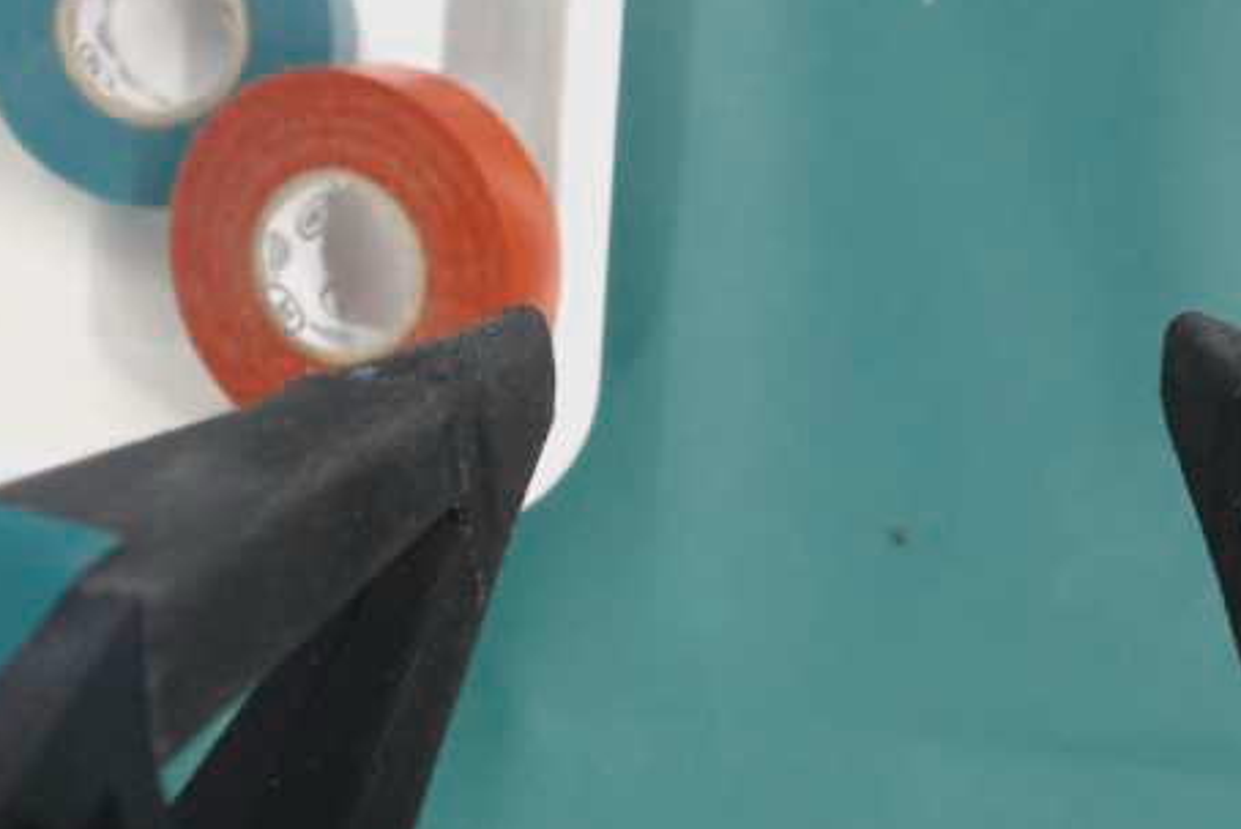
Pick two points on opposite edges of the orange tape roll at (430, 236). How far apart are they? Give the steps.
Real size ≈ 7.3 cm
Edge pixels: (173, 264), (534, 163)
Size in the image = √((534 − 173)² + (264 − 163)²) = 375 px
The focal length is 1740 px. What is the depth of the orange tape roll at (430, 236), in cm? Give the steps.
Distance from the camera = focal length × real size / size in the image = 1740 × 7.3 / 375 = 33.9 cm
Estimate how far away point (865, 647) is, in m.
0.384
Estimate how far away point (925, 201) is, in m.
0.371
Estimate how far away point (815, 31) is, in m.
0.366
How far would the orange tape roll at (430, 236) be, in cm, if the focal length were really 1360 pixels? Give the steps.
Distance from the camera = focal length × real size / size in the image = 1360 × 7.3 / 375 = 26.5 cm
